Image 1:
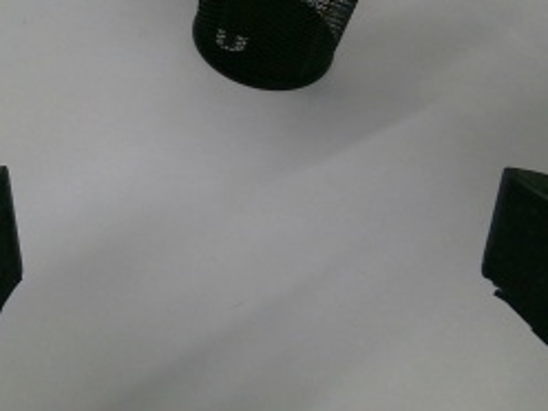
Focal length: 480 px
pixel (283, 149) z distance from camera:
24.1 cm
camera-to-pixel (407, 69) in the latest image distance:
29.6 cm
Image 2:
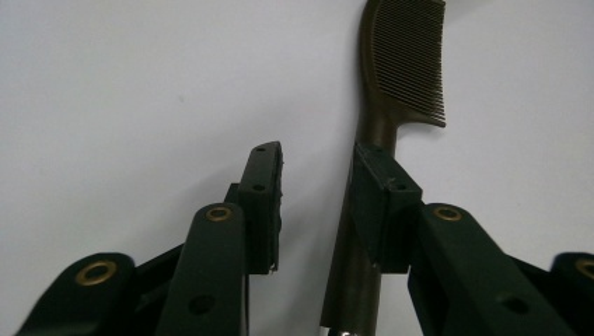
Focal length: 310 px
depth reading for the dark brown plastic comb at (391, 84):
15.8 cm
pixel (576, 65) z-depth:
20.0 cm
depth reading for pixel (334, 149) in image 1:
24.9 cm
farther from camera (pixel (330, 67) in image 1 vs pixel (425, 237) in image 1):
pixel (330, 67) in image 1
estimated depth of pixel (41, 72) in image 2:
13.9 cm
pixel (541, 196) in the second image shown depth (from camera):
15.5 cm
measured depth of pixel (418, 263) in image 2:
7.4 cm
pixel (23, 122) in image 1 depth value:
21.2 cm
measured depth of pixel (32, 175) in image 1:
19.9 cm
